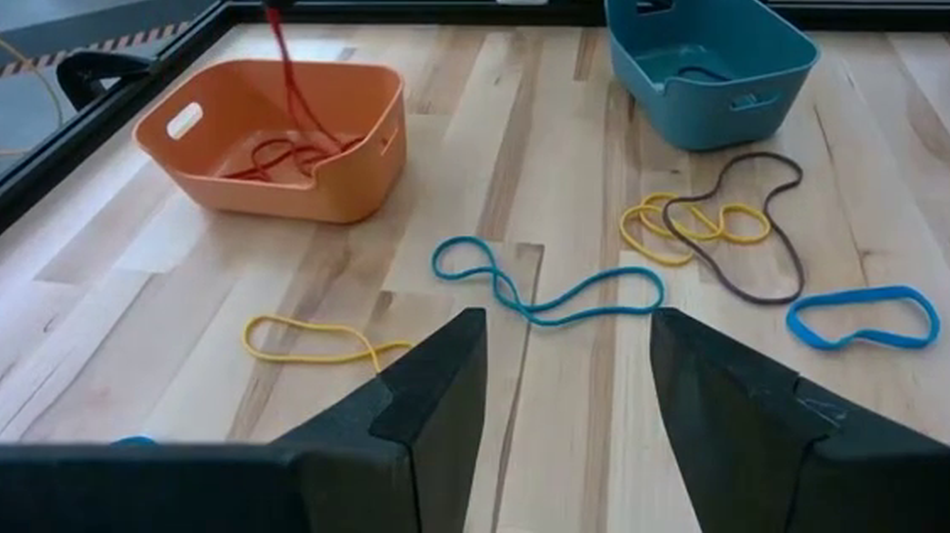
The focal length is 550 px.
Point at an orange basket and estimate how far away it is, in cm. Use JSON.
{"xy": [221, 113], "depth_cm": 38.7}
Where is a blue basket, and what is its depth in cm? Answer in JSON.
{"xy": [712, 59], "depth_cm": 44.7}
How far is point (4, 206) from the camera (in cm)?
36.3
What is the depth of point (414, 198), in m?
0.359
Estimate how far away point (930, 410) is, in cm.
24.1
